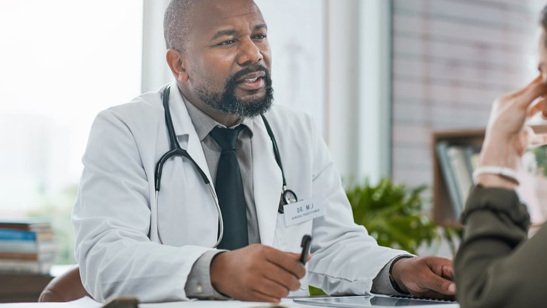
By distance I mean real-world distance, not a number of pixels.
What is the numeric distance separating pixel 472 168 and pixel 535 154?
0.38 metres

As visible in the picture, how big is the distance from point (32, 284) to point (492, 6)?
2880 millimetres

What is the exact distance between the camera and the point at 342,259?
2.03 meters

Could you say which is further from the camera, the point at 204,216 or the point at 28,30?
the point at 28,30

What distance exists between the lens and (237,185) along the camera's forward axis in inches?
82.8

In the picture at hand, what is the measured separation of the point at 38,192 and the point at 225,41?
2001mm

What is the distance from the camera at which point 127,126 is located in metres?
2.02

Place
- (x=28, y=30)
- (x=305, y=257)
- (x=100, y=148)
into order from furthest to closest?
(x=28, y=30) > (x=100, y=148) > (x=305, y=257)

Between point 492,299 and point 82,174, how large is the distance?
1241mm

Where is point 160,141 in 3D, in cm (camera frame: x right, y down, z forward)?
(-29, -3, 205)

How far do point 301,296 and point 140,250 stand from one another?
60cm

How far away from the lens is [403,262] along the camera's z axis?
1.80 m

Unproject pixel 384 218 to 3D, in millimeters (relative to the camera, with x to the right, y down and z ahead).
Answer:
(511, 299, 3674)

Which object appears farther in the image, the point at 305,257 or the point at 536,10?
the point at 536,10

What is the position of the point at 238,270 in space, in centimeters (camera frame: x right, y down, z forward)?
(-7, 22, 149)

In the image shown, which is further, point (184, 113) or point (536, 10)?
point (536, 10)

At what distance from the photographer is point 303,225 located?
2.15 m

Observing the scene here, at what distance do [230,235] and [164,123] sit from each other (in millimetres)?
339

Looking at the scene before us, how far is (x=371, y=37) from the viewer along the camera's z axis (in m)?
4.49

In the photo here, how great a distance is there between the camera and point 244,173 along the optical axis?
218 cm

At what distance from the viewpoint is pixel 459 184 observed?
3719 millimetres

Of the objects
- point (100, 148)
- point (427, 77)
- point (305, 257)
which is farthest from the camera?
point (427, 77)

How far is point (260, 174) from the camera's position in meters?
2.13
